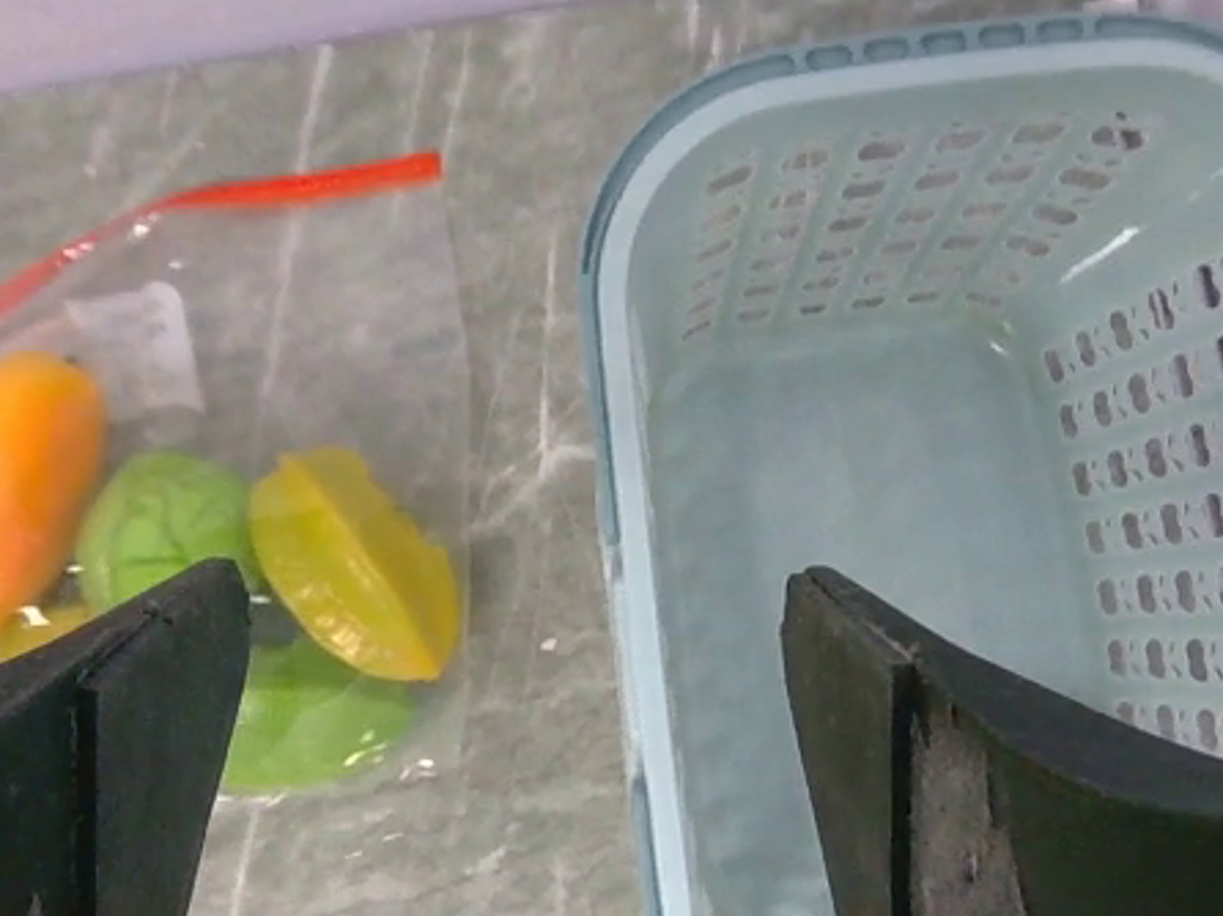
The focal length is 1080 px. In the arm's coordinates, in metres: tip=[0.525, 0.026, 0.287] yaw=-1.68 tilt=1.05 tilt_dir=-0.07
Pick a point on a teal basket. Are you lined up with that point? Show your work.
Teal basket: at (988, 322)
Spot straight below the gripper: (593, 617)
Gap right in the image ≈ 0.158 m
Gap up in the image ≈ 0.118 m
Image right, in the arm's axes = (cos(yaw), sin(yaw)) = (cos(-1.68), sin(-1.68)) = (-0.109, -0.994)
Image up, in the arm's axes = (-sin(yaw), cos(yaw)) = (0.994, -0.109)
Move = gap right × image right + gap up × image up = 0.158 × (-0.109, -0.994) + 0.118 × (0.994, -0.109) = (0.100, -0.170) m
New position = tip + move = (0.525, 0.026) + (0.100, -0.170) = (0.625, -0.144) m
Distance to move = √(0.100² + (-0.170)²) = 0.197 m
Lined up (within 0.02 m)? 0.197 ≥ 0.02, so no
